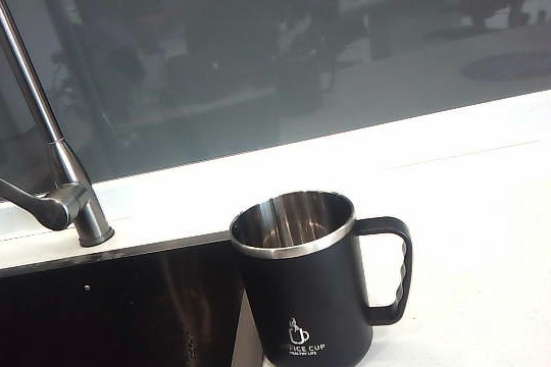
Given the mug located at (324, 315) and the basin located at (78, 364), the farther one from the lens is the basin.
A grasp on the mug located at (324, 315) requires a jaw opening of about 4.3in.
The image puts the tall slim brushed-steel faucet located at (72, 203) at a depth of 22.0in.
